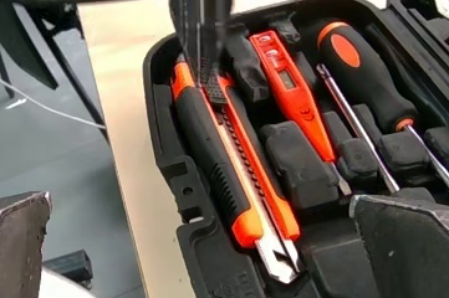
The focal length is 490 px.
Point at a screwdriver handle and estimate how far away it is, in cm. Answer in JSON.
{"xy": [353, 62], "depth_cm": 26.1}
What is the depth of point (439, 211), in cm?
7.7
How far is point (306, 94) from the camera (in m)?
0.255
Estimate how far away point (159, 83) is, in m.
0.286
